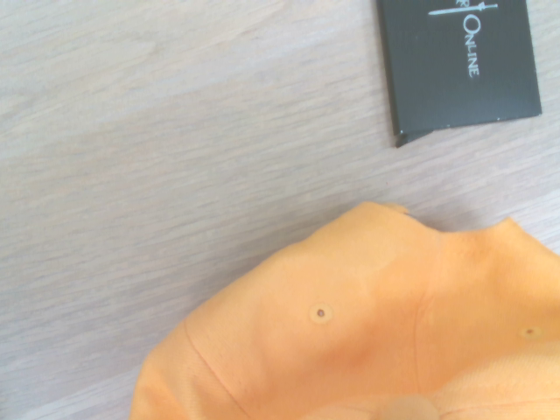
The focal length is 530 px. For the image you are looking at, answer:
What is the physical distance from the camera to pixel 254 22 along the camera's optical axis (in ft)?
0.70

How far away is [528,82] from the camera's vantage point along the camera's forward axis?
212mm

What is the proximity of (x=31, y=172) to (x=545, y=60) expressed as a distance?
211 mm

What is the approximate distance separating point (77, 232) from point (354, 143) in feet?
0.38

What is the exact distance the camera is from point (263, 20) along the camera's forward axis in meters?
0.21

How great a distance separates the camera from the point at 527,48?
212mm

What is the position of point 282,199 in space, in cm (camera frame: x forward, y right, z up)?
(21.4, 0.0, 0.2)

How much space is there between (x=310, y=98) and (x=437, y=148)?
0.183 ft

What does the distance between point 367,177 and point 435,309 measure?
58 millimetres

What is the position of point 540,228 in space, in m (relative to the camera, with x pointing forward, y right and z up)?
(0.219, 0.106, -0.010)

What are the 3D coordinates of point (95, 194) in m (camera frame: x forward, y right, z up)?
(0.212, -0.074, 0.004)

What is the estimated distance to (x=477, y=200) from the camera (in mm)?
217

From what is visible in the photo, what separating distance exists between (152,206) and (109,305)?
43 millimetres

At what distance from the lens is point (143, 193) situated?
212 mm

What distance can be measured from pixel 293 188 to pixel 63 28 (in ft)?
0.36

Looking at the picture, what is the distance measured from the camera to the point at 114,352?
213mm

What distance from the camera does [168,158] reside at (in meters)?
0.21

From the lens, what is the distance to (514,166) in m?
0.22
